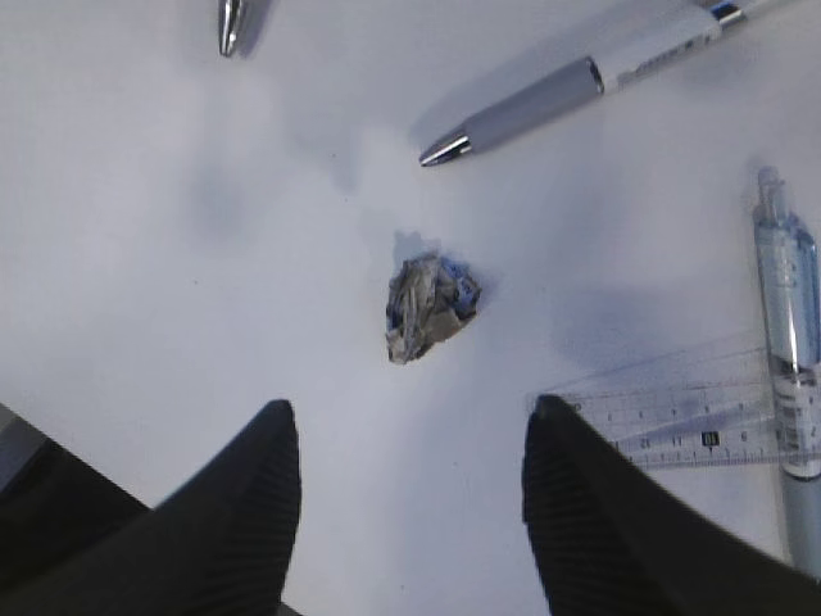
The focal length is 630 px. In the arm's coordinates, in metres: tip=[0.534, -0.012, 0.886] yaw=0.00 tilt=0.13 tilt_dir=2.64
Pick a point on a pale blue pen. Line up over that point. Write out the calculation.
Pale blue pen: at (794, 334)
Spot straight below the gripper: (432, 274)
Offset right in the image ≈ 0.111 m
Offset up in the image ≈ -0.016 m
Image right, in the arm's axes = (cos(yaw), sin(yaw)) = (cos(0.00), sin(0.00)) = (1.000, 0.000)
Image up, in the arm's axes = (-sin(yaw), cos(yaw)) = (0.000, 1.000)
Move = offset right · image right + offset up · image up = 0.111 · (1.000, 0.000) + (-0.016) · (0.000, 1.000) = (0.111, -0.016) m
New position = tip + move = (0.534, -0.012) + (0.111, -0.016) = (0.645, -0.028) m
Length of the move = √(0.111² + (-0.016)²) = 0.112 m
Already lined up (within 0.02 m)? 0.112 ≥ 0.02, so no
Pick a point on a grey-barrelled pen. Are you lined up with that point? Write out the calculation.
Grey-barrelled pen: at (565, 94)
Spot straight below the gripper: (432, 274)
Offset right in the image ≈ 0.037 m
Offset up in the image ≈ 0.054 m
Image right, in the arm's axes = (cos(yaw), sin(yaw)) = (cos(0.00), sin(0.00)) = (1.000, 0.000)
Image up, in the arm's axes = (-sin(yaw), cos(yaw)) = (0.000, 1.000)
Move = offset right · image right + offset up · image up = 0.037 · (1.000, 0.000) + 0.054 · (0.000, 1.000) = (0.037, 0.054) m
New position = tip + move = (0.534, -0.012) + (0.037, 0.054) = (0.571, 0.042) m
Length of the move = √(0.037² + 0.054²) = 0.065 m
Lined up (within 0.02 m)? 0.065 ≥ 0.02, so no
